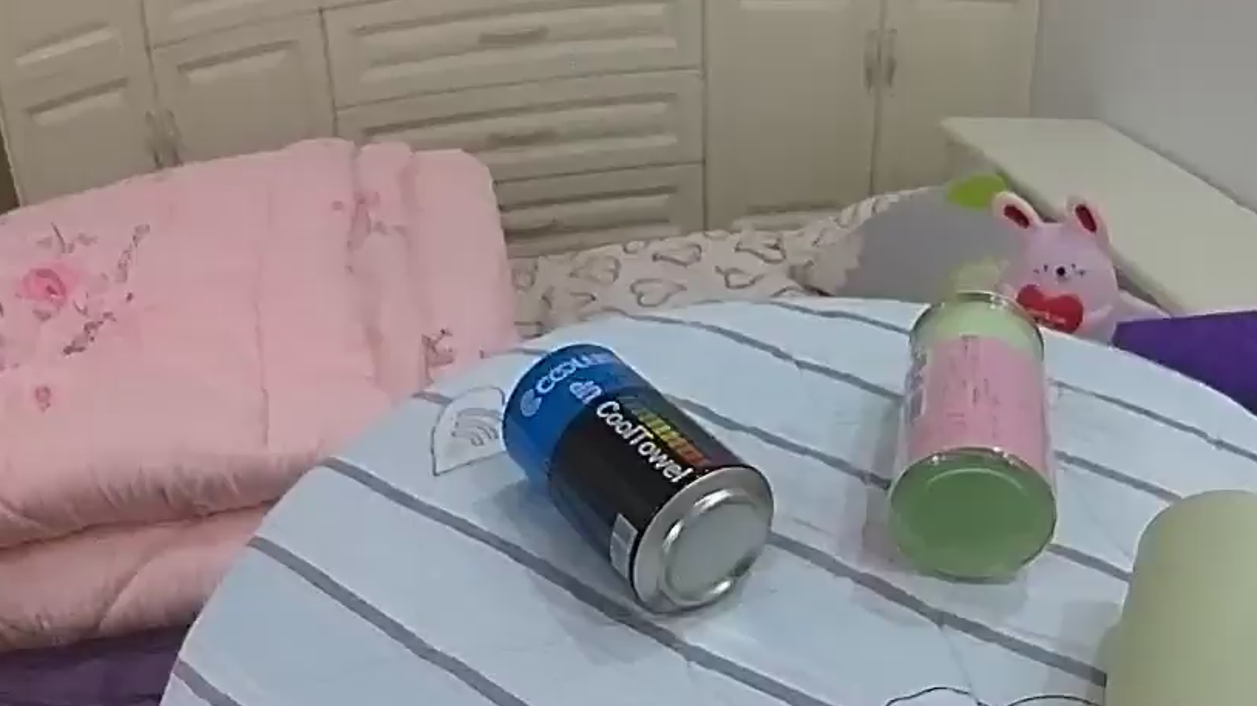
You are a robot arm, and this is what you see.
the pink quilt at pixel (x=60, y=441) depth estimate ... 0.695 meters
the blue can range from camera ... 0.347 meters
width (the blue can) ... 0.060 meters
